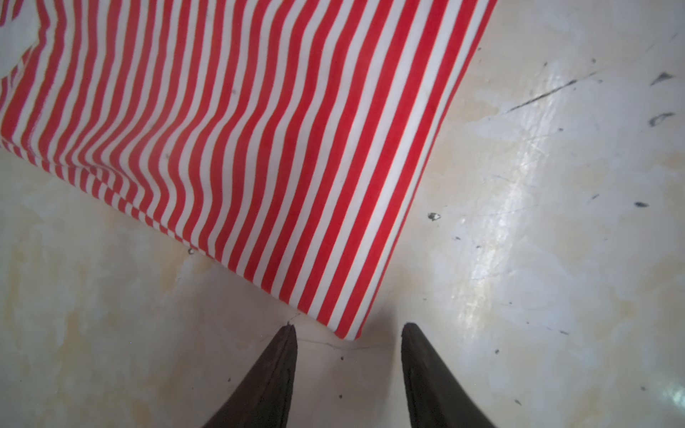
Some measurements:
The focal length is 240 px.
Is the striped cloth near (246,121) still farther away than 10 centimeters along the line the tool tip is pointing? Answer yes or no. no
left or right of the jaws: the striped cloth near (246,121) left
Does the hand have to go higher or lower in its camera image to point at the striped cloth near (246,121)? Up, in its own frame.
